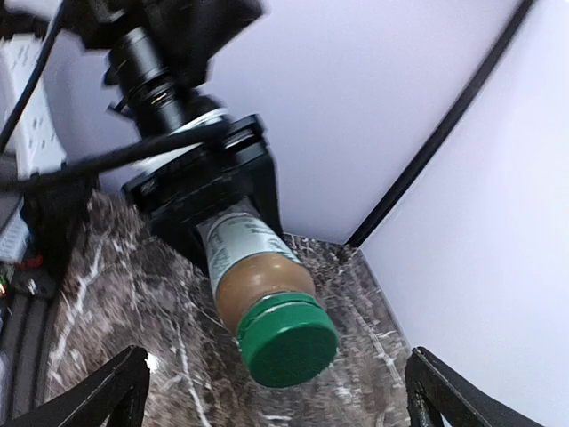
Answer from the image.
The cap at <286, 341> is how far from the camera? Answer in a sentence. The cap at <286, 341> sits about 0.108 metres away.
The tan-filled bottle at <253, 267> is how far from the camera? Answer in a sentence. The tan-filled bottle at <253, 267> sits about 0.136 metres away.
The surface at <254, 291> is how far from the camera? Answer in a sentence. The surface at <254, 291> sits about 0.129 metres away.
The surface at <215, 120> is how far from the camera? Answer in a sentence. The surface at <215, 120> sits about 0.154 metres away.
The surface at <310, 93> is how far from the camera? Answer in a sentence. The surface at <310, 93> sits about 0.570 metres away.
The surface at <519, 162> is how far from the camera? Answer in a sentence. The surface at <519, 162> sits about 0.508 metres away.
Identify whichever of the surface at <481, 124> and the surface at <333, 406> lies farther from the camera. Answer in a sentence. The surface at <481, 124> sits farther back.
Let me know whether the surface at <184, 160> is farther from the camera than 0.3 metres. Write 1 for yes and 0 for no. 0
